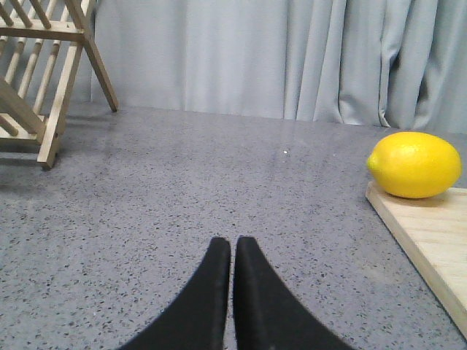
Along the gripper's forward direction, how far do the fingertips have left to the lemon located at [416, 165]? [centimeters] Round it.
20 cm

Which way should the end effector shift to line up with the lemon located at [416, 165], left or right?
right

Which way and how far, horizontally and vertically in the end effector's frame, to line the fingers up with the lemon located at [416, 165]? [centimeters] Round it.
right 17 cm; down 5 cm

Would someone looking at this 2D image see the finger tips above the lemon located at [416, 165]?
no

